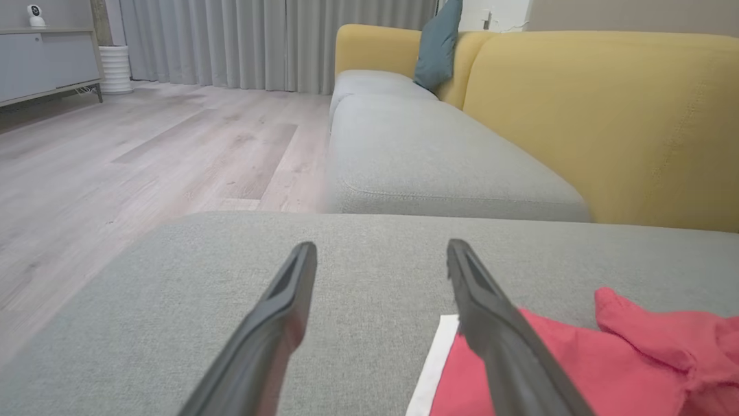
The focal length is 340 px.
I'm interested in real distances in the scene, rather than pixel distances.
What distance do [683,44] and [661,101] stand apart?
0.121m

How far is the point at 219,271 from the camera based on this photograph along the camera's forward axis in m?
0.339

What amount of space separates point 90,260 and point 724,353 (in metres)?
1.229

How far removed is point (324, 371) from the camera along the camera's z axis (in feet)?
0.784

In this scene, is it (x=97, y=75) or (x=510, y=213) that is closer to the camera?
(x=510, y=213)

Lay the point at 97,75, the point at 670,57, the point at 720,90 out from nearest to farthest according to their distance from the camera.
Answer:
the point at 720,90, the point at 670,57, the point at 97,75

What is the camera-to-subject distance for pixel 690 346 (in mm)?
203

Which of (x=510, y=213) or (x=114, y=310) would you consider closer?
(x=114, y=310)

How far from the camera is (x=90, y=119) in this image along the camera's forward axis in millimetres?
2090

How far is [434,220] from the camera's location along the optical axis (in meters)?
0.480

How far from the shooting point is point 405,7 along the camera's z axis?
337.0cm

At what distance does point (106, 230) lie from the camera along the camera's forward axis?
104.3 cm

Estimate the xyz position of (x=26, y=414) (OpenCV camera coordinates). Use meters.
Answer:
(-0.224, 0.135, 0.204)

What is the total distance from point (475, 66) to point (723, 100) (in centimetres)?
108.7

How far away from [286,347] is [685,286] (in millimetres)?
466

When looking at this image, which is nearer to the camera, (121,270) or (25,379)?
(25,379)

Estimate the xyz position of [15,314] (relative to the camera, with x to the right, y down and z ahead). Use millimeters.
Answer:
(-792, 238, 721)

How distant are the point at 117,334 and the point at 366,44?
2.760 metres

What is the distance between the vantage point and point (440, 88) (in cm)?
189.6

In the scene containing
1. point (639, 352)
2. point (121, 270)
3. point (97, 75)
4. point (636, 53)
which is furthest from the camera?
point (97, 75)

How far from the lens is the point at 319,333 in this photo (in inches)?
10.61

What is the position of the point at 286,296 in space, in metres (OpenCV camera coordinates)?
(-0.020, 0.022, 0.082)

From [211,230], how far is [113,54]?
315.8 centimetres
